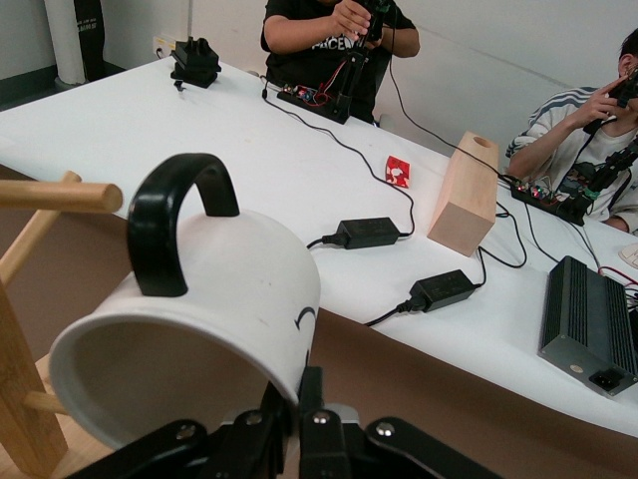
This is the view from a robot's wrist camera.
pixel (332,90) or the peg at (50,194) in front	peg at (50,194)
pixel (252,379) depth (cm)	19
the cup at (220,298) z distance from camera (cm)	12
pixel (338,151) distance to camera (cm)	92
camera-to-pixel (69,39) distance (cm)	187
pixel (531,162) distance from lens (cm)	133
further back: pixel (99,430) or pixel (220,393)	pixel (220,393)
